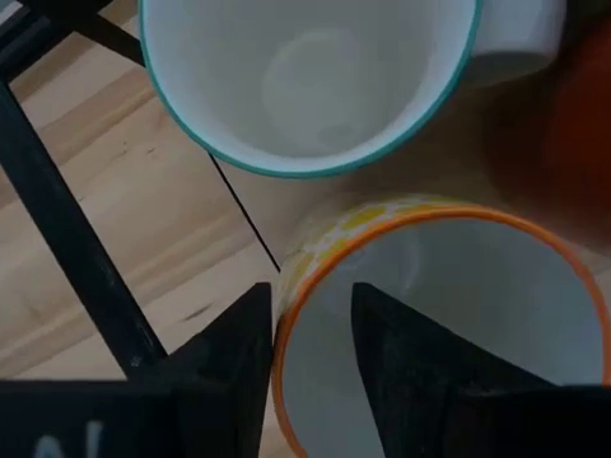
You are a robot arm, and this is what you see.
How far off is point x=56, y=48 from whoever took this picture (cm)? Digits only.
26.3
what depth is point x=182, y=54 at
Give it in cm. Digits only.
11.3
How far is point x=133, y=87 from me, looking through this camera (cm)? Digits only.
26.0
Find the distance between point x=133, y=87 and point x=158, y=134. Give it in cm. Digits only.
3.5
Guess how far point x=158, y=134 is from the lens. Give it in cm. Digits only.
26.2
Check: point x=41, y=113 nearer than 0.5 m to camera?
Yep.
